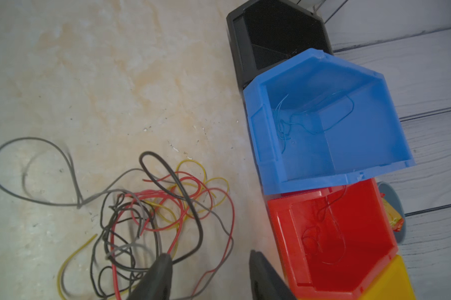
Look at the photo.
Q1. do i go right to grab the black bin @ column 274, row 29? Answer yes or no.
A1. Yes.

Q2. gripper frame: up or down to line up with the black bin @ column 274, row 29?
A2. up

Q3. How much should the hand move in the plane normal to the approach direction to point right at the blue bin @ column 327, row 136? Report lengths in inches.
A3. right 9.5, then down 1.2

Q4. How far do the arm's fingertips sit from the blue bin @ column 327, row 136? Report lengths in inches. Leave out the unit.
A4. 14.5

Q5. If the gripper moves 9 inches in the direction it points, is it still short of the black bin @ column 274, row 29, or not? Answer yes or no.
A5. Yes.

